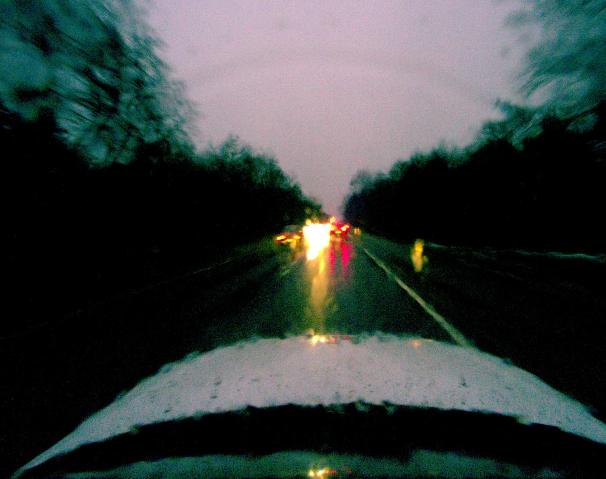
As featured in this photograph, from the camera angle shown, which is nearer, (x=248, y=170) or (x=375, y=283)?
(x=375, y=283)

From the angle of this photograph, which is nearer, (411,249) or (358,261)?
(411,249)

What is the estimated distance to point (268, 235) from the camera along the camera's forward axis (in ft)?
148

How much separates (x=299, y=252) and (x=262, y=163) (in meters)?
29.6

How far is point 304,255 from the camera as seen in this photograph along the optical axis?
2269 centimetres

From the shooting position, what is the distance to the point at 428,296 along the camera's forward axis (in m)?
6.37

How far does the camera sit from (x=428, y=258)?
354 inches

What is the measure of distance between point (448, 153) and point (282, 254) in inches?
633

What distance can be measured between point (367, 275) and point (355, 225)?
2992cm

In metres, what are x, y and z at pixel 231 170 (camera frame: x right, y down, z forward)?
(-9.06, -8.61, 38.81)

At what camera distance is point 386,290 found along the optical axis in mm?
6778

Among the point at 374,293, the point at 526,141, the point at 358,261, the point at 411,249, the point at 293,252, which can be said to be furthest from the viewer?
the point at 293,252

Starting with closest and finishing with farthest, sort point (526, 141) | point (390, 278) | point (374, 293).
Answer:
point (374, 293), point (390, 278), point (526, 141)

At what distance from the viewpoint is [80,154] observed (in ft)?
47.8

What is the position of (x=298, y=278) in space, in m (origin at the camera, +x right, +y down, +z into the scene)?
(-0.11, 1.07, 8.45)

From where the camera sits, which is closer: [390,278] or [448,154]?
[390,278]

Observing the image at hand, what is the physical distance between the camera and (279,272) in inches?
375

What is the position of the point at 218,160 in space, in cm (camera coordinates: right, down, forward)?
(-1165, -1077, 4217)

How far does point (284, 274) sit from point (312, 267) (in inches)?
52.4

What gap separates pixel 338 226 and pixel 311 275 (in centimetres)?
1563

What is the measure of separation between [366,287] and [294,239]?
15319mm

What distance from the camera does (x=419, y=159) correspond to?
28.9m

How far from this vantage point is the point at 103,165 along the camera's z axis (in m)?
15.2
